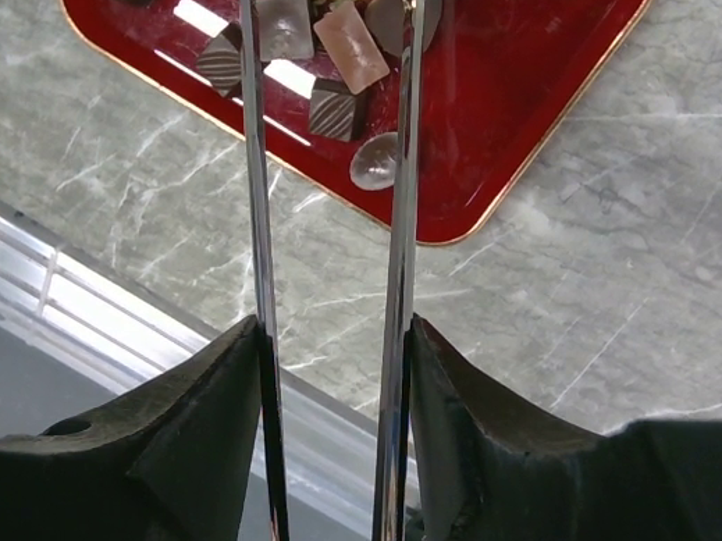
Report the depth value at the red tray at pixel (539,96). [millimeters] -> about 255 mm
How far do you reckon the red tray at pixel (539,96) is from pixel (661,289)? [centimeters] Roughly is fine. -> about 12 cm
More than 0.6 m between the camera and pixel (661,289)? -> no
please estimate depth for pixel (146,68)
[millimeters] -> about 272 mm
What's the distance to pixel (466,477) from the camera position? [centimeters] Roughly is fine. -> about 7 cm
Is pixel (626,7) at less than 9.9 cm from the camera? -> no
